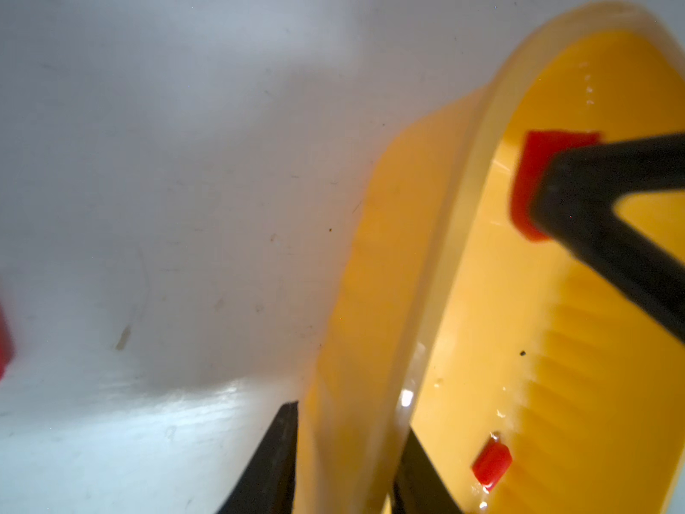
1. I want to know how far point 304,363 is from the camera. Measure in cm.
Approx. 11.9 centimeters.
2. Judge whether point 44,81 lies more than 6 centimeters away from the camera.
Yes.
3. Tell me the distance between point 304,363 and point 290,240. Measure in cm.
Approx. 4.8 centimeters.
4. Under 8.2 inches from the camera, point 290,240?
Yes.
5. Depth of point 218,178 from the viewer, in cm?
Approx. 9.3 centimeters.
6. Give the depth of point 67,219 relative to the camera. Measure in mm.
Approx. 81 millimeters.
